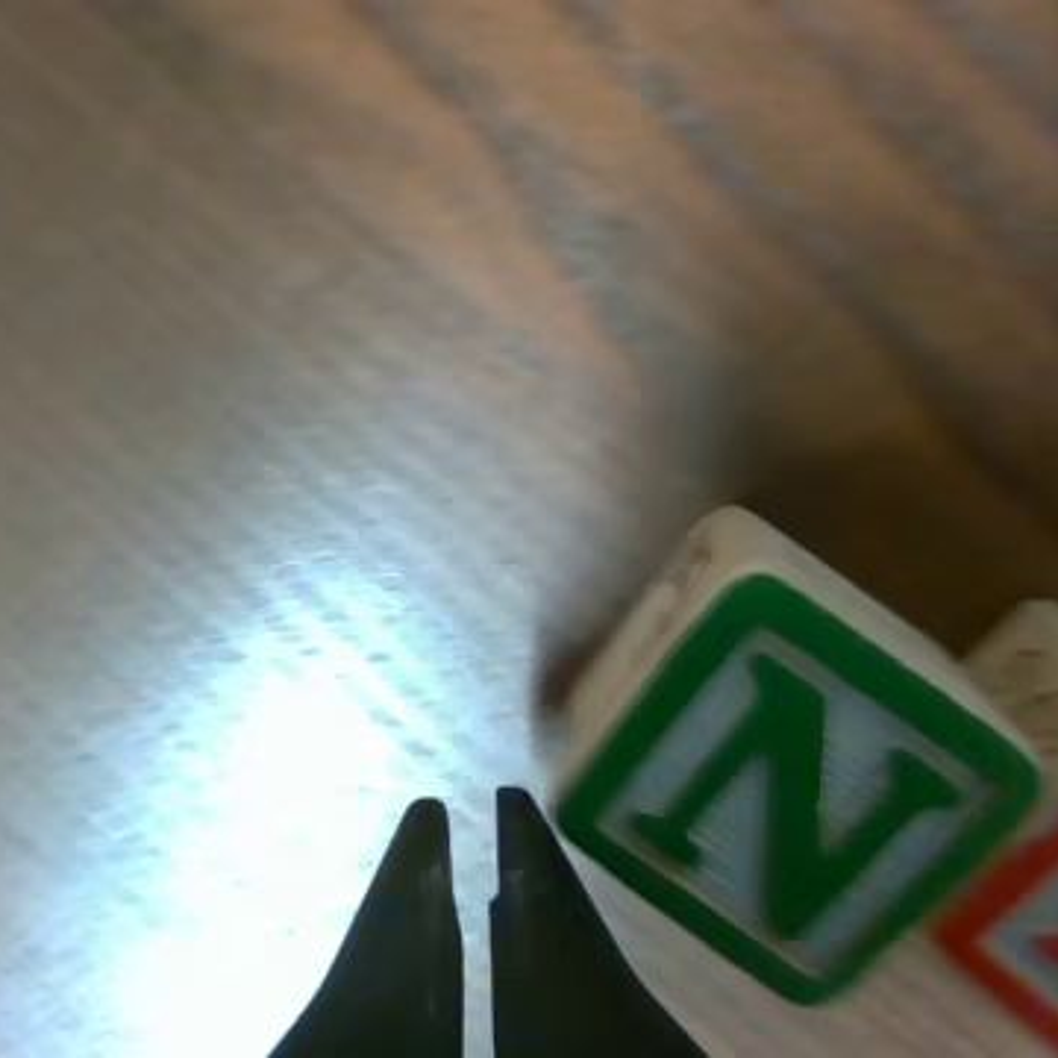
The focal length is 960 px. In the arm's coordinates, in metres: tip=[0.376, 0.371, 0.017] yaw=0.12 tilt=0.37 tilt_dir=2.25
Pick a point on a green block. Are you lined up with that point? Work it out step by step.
Green block: at (809, 777)
Where the gripper would land: (479, 789)
Gap right in the image: about 0.032 m
Gap up in the image: about 0.016 m
Image right, in the arm's axes = (cos(yaw), sin(yaw)) = (cos(0.12), sin(0.12)) = (0.993, 0.120)
Image up, in the arm's axes = (-sin(yaw), cos(yaw)) = (-0.120, 0.993)
Move = gap right * image right + gap up * image up = 0.032 * (0.993, 0.120) + 0.016 * (-0.120, 0.993) = (0.030, 0.020) m
New position = tip + move = (0.376, 0.371) + (0.030, 0.020) = (0.406, 0.391) m
Distance to move = sqrt(0.030^2 + 0.020^2) = 0.036 m
Lined up (within 0.02 m)? 0.036 >= 0.02, so no
